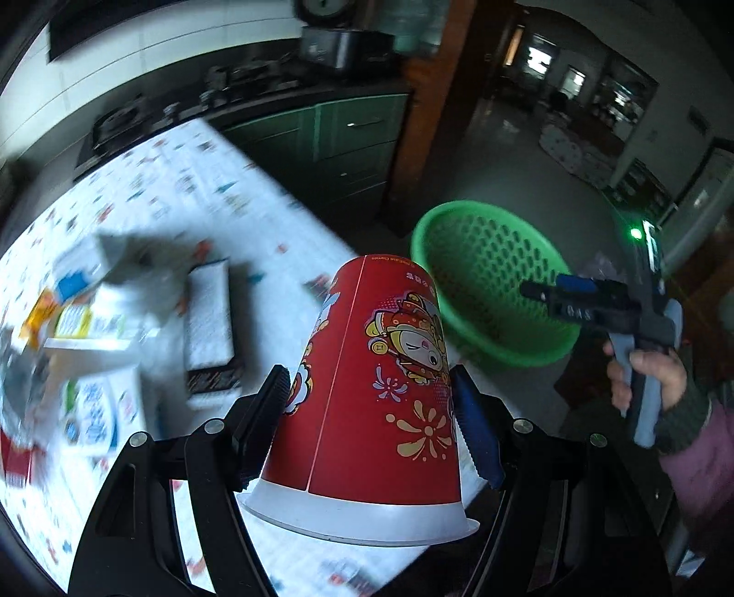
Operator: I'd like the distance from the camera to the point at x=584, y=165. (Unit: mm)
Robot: 2430 mm
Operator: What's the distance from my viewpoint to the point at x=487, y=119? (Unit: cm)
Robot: 294.7 cm
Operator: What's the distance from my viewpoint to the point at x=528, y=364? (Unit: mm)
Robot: 274 mm
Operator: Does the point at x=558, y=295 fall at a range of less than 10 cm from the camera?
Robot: nope
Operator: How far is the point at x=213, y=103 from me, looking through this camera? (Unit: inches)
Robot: 21.8 in
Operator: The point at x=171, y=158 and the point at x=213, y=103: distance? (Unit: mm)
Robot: 355 mm
